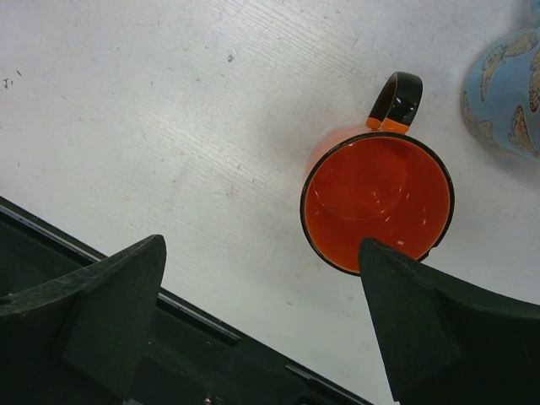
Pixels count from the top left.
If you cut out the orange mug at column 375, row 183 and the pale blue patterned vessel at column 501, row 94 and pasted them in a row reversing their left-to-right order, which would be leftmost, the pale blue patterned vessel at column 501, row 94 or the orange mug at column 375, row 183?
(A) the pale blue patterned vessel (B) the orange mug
(A) the pale blue patterned vessel
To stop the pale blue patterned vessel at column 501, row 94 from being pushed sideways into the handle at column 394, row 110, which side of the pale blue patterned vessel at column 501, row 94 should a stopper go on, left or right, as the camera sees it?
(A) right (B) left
(B) left
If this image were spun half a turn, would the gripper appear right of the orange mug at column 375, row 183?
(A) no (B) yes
(B) yes
